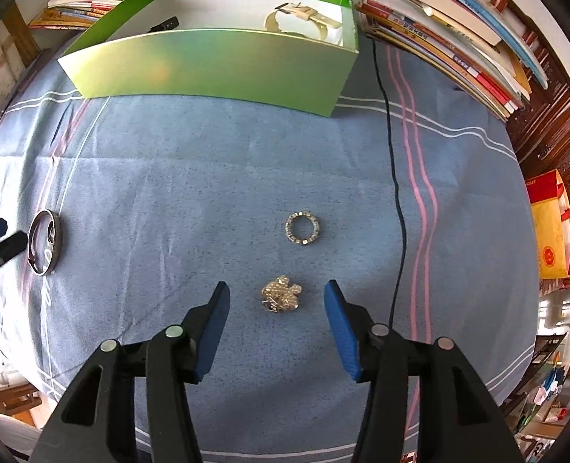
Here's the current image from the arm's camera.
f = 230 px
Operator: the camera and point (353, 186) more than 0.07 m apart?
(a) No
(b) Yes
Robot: (b)
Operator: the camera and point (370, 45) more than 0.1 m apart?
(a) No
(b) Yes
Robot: (b)
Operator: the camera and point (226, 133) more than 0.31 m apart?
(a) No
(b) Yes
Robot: (a)
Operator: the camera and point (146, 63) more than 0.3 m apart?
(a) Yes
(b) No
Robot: (b)
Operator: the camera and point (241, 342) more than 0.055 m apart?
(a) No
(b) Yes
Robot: (b)
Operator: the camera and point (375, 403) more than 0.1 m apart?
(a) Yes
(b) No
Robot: (b)
